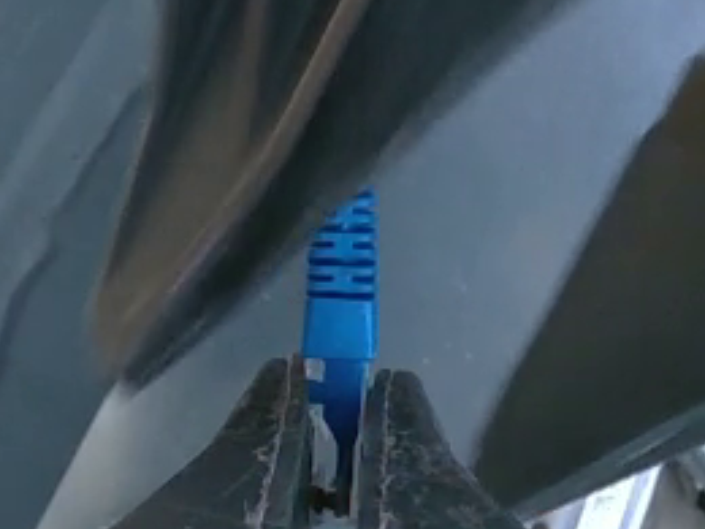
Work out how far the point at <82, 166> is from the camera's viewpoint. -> About 40.7 centimetres from the camera.
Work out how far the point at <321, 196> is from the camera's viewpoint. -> About 10.0 centimetres from the camera.
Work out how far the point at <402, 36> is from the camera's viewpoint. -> About 8.6 centimetres from the camera.
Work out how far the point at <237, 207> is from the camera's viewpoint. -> About 10.3 centimetres from the camera.
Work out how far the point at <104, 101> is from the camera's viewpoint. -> About 41.3 centimetres from the camera.
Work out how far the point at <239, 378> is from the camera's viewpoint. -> About 47.2 centimetres from the camera.
